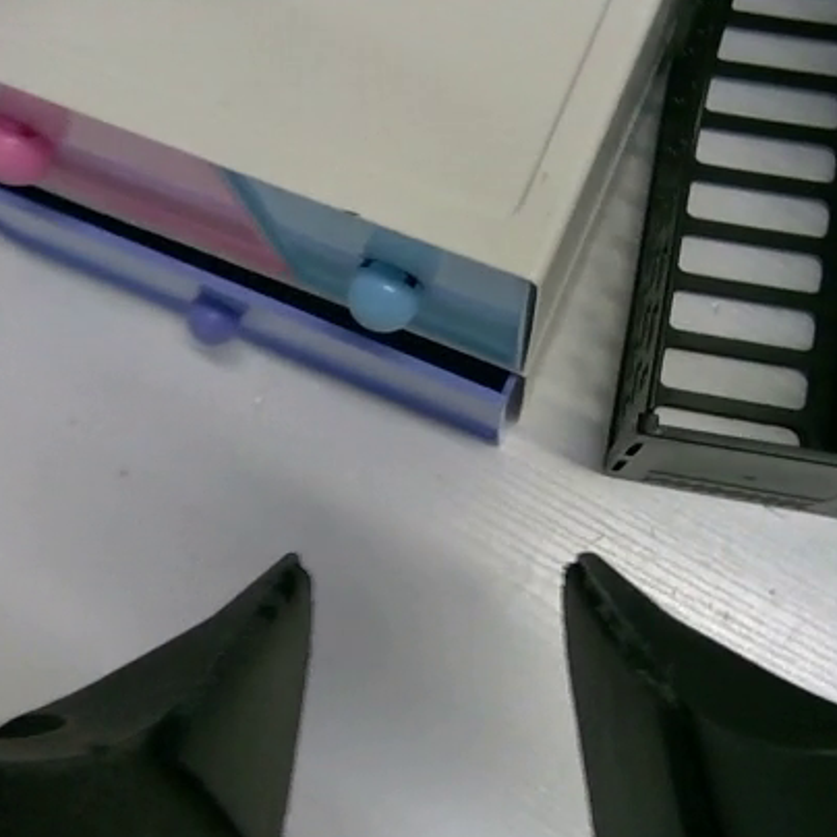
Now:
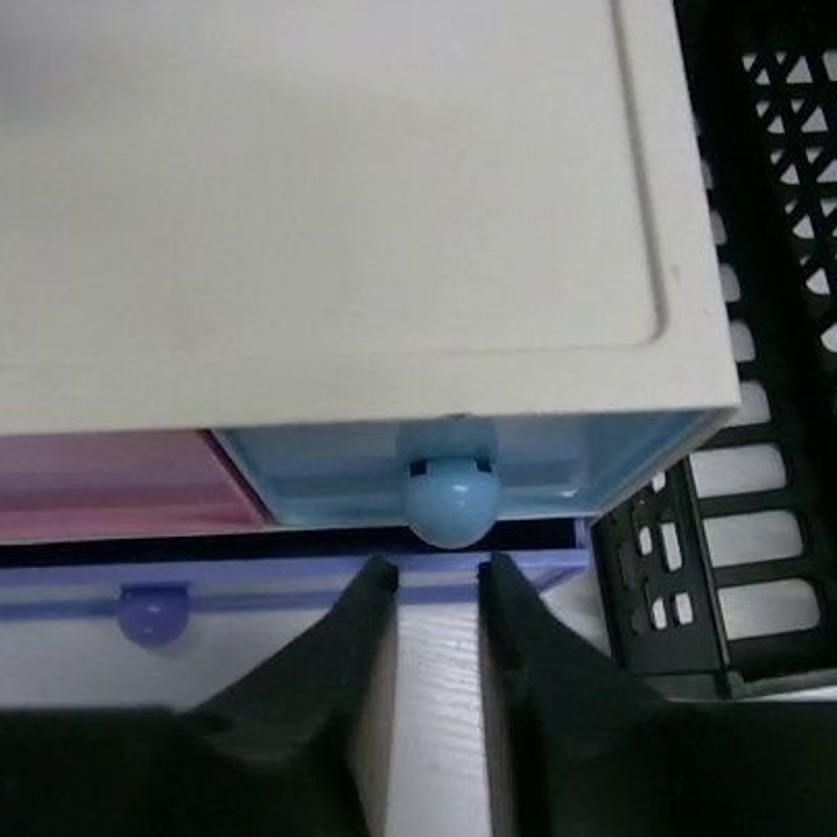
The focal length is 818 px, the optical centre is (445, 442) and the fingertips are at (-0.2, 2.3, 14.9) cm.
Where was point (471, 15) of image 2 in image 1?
out of view
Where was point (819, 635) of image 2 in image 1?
[799, 416]
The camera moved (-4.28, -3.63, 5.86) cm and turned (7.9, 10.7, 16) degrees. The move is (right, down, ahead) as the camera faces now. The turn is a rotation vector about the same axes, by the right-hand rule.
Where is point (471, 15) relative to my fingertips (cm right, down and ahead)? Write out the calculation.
Same point in image 1: out of view, so can't triangulate
Depth by eye ≈ 13.3 cm
Right of the camera = (x - centre x) × depth / focal length = (471 - 445) × 13.3 / 818 = 0.4 cm
Down from the camera = (y - centre y) × depth / focal length = (15 - 442) × 13.3 / 818 = -6.9 cm
From the fingertips = (right, down, depth) - fingertips = (0.4, -6.9, 13.3) - (-0.2, 2.3, 14.9) = (0.6, -9.2, -1.6) cm
Is that point where the fingertips would close? no
